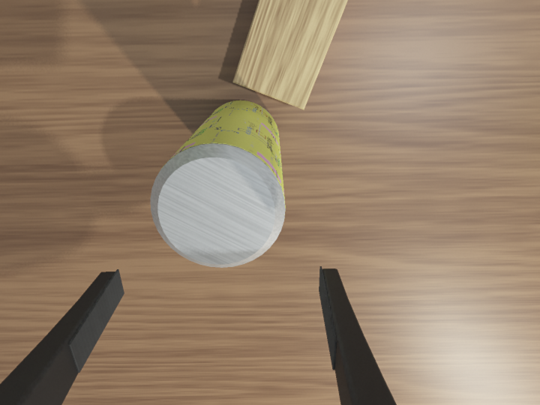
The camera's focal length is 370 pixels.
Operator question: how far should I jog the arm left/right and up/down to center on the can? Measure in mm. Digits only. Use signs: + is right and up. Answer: [1, 29]
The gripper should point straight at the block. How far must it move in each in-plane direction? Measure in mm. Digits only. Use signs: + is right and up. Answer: [28, 73]
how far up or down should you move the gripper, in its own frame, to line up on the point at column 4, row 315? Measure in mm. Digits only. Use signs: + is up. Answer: -147
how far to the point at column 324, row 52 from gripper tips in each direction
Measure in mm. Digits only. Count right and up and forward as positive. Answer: [50, 70, 127]
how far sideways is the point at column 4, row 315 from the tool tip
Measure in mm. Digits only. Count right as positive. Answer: -218
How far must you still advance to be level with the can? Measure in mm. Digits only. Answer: 17
